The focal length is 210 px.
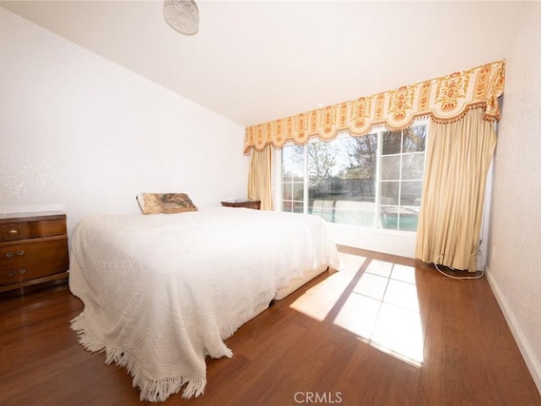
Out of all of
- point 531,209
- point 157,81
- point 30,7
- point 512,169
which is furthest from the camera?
point 157,81

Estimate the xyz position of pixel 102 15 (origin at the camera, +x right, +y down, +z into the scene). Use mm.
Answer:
(-1549, -1735, 2006)

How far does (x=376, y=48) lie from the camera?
1.96 metres

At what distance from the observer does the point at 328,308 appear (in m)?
1.65

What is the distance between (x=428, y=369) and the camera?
108 cm

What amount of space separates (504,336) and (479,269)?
4.17ft

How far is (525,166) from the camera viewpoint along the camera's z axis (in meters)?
1.36

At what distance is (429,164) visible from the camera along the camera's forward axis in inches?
94.1

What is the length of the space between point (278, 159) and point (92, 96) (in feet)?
8.82

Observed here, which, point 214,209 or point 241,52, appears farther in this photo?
point 214,209

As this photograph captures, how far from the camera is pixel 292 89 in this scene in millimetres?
2775

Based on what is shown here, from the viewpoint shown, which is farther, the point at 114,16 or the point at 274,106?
the point at 274,106

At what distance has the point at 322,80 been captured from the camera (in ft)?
8.23

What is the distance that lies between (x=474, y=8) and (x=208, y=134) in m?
3.29

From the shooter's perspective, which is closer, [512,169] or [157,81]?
[512,169]

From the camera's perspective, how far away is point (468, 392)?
0.95 metres

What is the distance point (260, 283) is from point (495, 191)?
2.47 m

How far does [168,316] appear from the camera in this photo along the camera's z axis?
0.98 metres

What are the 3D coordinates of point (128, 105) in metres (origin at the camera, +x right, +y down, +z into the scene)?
(-1.77, -1.24, 2.72)

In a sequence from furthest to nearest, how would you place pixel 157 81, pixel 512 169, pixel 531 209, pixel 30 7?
pixel 157 81, pixel 30 7, pixel 512 169, pixel 531 209

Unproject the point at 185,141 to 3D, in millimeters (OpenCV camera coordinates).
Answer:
(-1283, -948, 3273)

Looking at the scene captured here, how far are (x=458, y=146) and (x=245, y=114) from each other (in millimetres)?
2978

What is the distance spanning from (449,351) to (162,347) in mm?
1563
